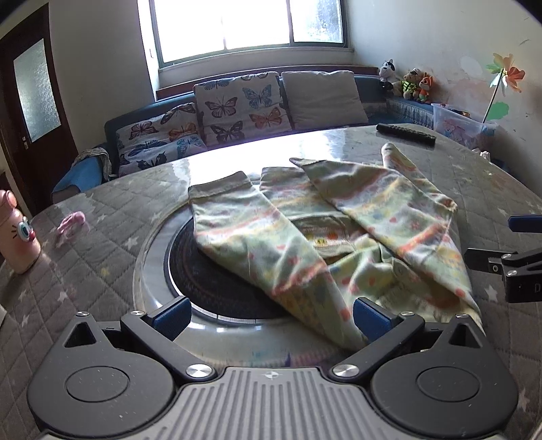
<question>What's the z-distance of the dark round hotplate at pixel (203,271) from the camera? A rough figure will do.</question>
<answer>27 centimeters</answer>
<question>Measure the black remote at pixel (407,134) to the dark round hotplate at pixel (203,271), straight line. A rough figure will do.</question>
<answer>58 centimeters</answer>
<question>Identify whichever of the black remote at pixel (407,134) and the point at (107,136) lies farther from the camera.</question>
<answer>The point at (107,136)</answer>
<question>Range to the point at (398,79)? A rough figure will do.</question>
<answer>171 centimeters</answer>
